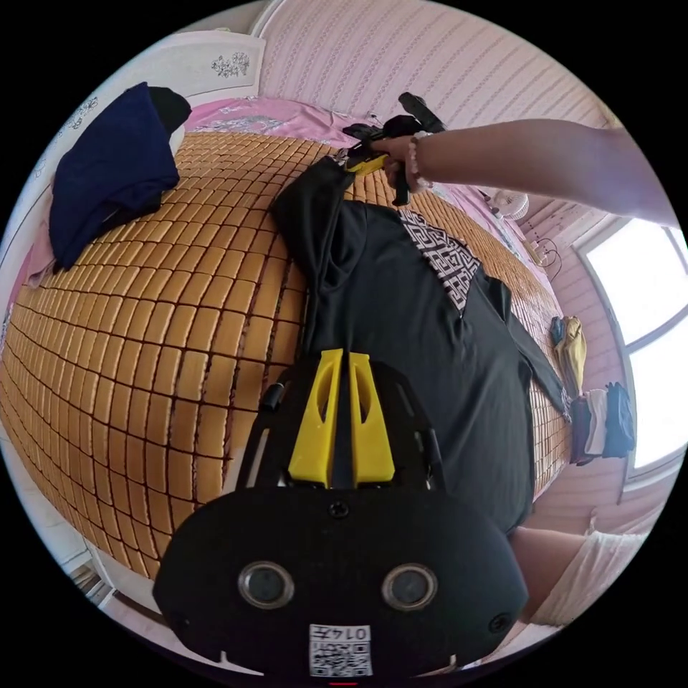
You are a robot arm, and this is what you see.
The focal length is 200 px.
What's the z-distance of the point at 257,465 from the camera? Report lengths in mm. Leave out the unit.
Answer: 61
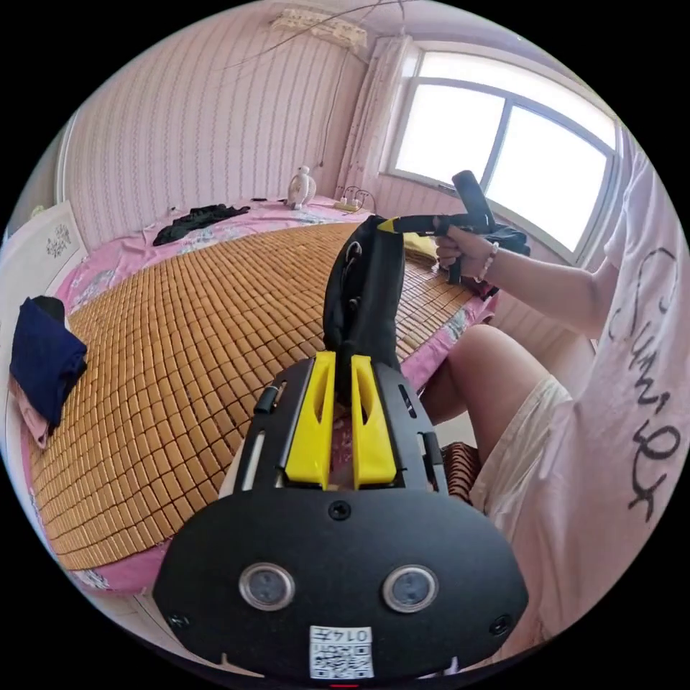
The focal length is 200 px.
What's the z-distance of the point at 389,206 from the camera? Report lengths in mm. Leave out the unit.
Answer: 2094
